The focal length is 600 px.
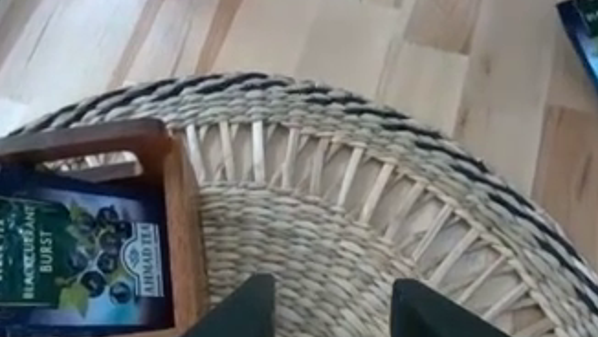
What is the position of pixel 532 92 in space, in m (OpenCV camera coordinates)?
(0.124, -0.040, 0.319)

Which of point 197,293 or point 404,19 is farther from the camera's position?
point 404,19

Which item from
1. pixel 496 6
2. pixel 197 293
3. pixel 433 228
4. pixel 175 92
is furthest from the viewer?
pixel 496 6

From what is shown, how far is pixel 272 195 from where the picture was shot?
11.35 inches

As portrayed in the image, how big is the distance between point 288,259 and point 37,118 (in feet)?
0.513

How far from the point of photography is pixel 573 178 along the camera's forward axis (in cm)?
29.5

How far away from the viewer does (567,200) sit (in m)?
0.290

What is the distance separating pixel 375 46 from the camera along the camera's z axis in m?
0.334

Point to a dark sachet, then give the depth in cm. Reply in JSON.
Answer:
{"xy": [70, 253], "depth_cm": 22.7}

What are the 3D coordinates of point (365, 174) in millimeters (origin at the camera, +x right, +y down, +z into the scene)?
(33, 3, 293)

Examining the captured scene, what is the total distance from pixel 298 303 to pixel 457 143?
0.371 ft

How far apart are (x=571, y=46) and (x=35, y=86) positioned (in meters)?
0.294

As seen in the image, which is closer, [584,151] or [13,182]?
[13,182]

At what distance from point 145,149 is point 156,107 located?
72mm

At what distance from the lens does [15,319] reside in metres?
0.206

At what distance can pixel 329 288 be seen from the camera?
268 millimetres

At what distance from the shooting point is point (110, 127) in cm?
23.7

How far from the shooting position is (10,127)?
312mm
